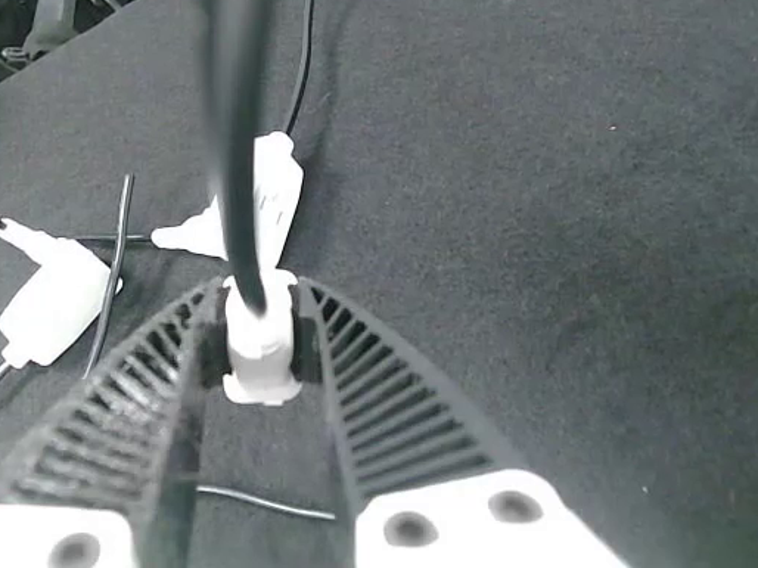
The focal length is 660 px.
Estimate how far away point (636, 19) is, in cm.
25.1
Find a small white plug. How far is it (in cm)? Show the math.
Location: (260, 343)
Opposite edges: (227, 337), (292, 337)
Span in pixels = 292 − 227 = 65 px
True span ≈ 1.2 cm
Distance = focal length × true span / span in pixels = 660 × 1.2 / 65 = 12.2 cm
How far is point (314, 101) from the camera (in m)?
0.296
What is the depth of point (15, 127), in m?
0.380
